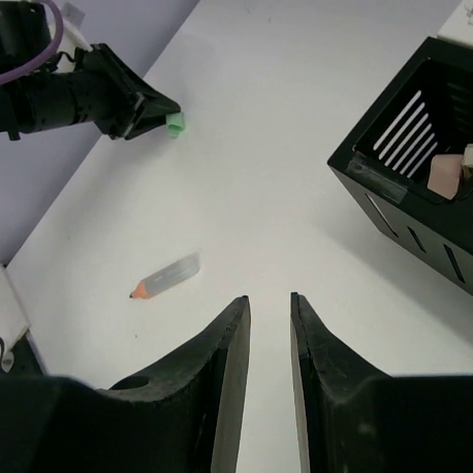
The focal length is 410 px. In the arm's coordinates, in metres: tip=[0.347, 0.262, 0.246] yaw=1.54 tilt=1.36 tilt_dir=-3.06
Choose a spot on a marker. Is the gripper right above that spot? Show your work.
Marker: pixel (186, 267)
Going straight down, the gripper lands at: (404, 382)
Gap right in the picture: about -0.226 m
Gap up in the picture: about 0.142 m
Picture right, in the arm's axes = (cos(yaw), sin(yaw)) = (cos(1.54), sin(1.54)) = (0.031, 1.000)
Picture up, in the arm's axes = (-sin(yaw), cos(yaw)) = (-1.000, 0.031)
Move = gap right * picture right + gap up * picture up = -0.226 * (0.031, 1.000) + 0.142 * (-1.000, 0.031) = (-0.149, -0.222) m
Target = tip + move = (0.347, 0.262) + (-0.149, -0.222) = (0.198, 0.040) m
Length of the move = sqrt((-0.149)^2 + (-0.222)^2) = 0.267 m
Lined up (within 0.02 m)? 0.267 >= 0.02, so no
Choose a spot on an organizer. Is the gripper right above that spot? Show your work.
Organizer: pixel (458, 95)
Going straight down, the gripper lands at: (404, 382)
Gap right in the picture: about 0.082 m
Gap up in the picture: about 0.161 m
Picture right, in the arm's axes = (cos(yaw), sin(yaw)) = (cos(1.54), sin(1.54)) = (0.031, 1.000)
Picture up, in the arm's axes = (-sin(yaw), cos(yaw)) = (-1.000, 0.031)
Move = gap right * picture right + gap up * picture up = 0.082 * (0.031, 1.000) + 0.161 * (-1.000, 0.031) = (-0.158, 0.087) m
Target = tip + move = (0.347, 0.262) + (-0.158, 0.087) = (0.189, 0.349) m
Length of the move = sqrt((-0.158)^2 + 0.087^2) = 0.180 m
Lined up (within 0.02 m)? 0.180 >= 0.02, so no
